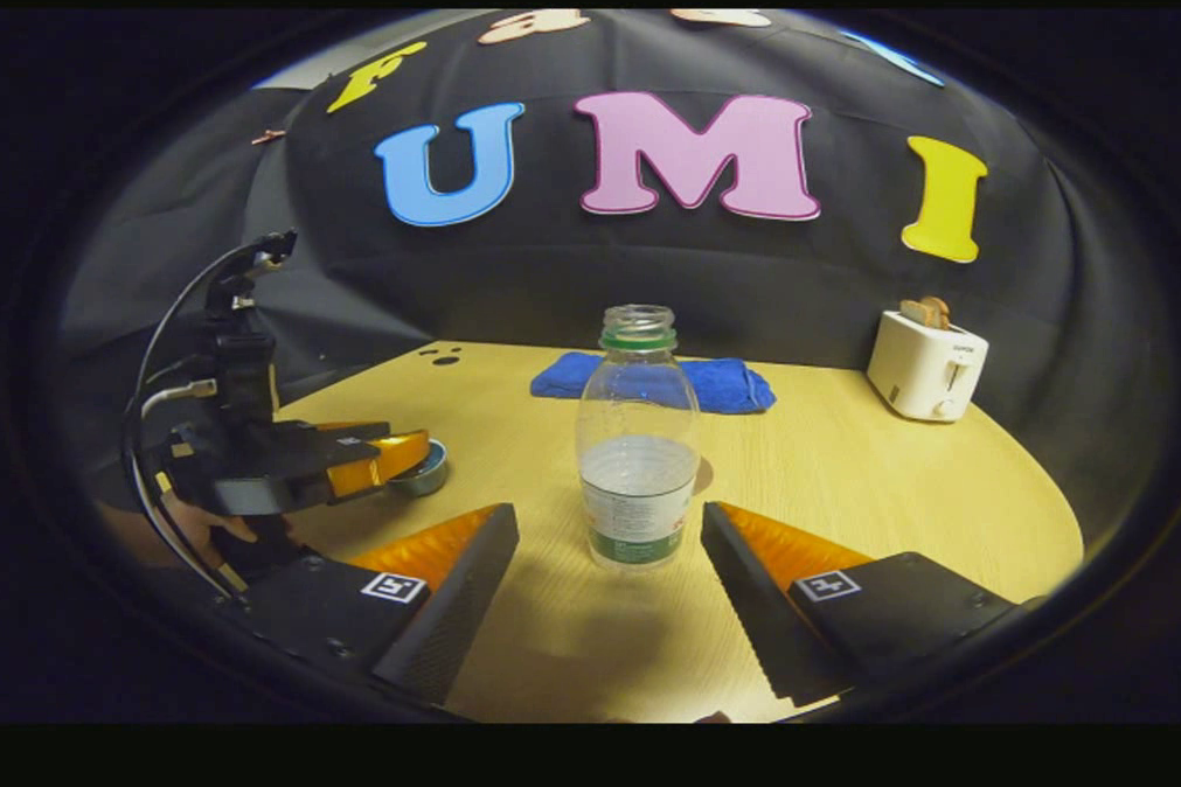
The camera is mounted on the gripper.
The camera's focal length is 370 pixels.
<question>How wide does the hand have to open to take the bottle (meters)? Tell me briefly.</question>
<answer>Something like 0.06 m.</answer>
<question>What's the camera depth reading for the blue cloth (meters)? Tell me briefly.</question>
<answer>The blue cloth sits about 0.56 m away.</answer>
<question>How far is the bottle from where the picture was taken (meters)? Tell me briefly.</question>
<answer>Estimated at 0.19 m.</answer>
